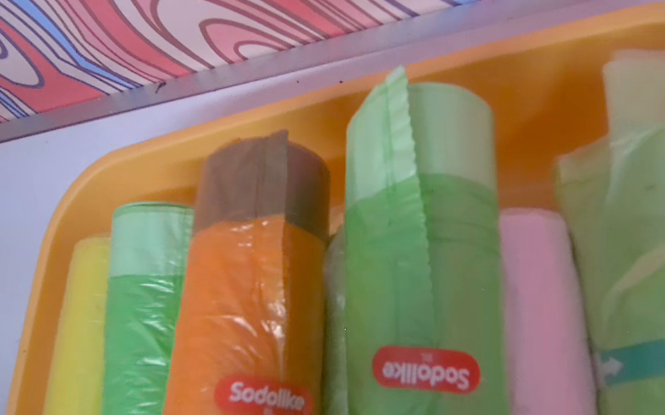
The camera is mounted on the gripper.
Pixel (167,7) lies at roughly 38.2 centimeters from the camera.
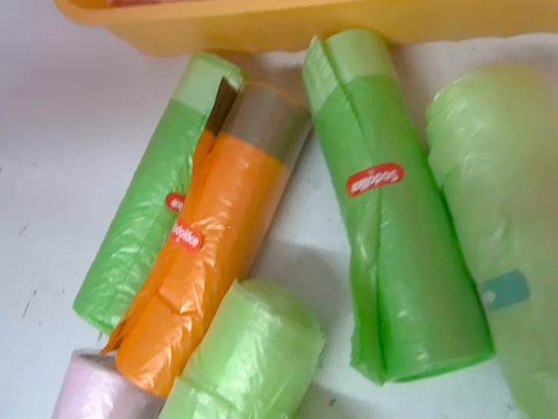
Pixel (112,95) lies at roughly 36.4 centimeters from the camera.
